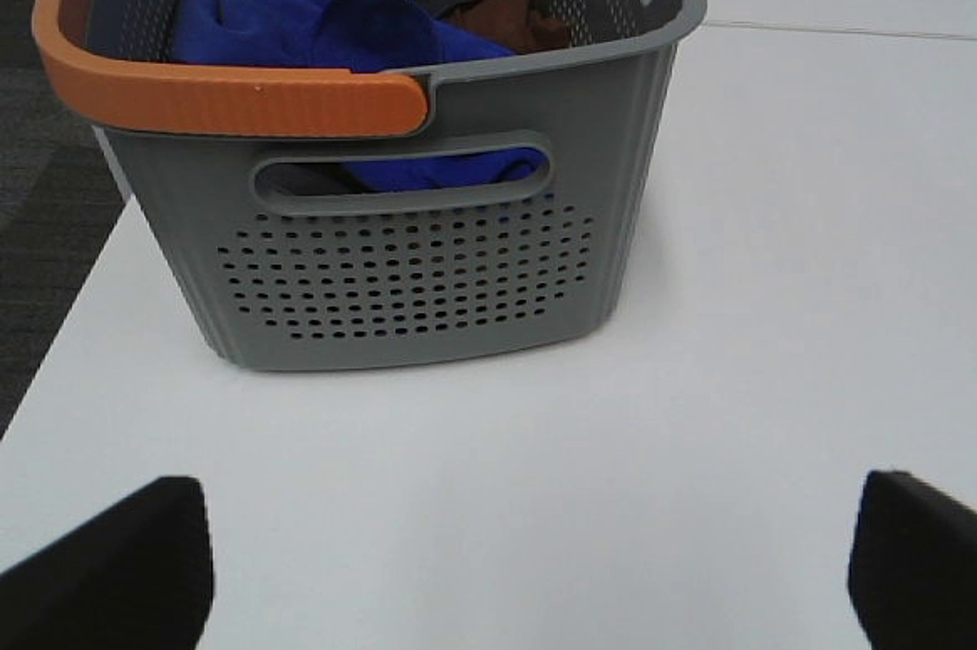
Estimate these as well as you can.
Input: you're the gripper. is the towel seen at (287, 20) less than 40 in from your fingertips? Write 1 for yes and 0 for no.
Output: 1
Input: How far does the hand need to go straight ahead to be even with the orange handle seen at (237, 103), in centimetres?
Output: 20.3 cm.
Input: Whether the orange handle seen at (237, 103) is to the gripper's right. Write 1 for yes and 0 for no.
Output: 0
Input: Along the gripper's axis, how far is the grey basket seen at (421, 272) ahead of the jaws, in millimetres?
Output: 269 mm.
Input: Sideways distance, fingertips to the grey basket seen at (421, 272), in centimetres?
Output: Left: 4.8 cm.
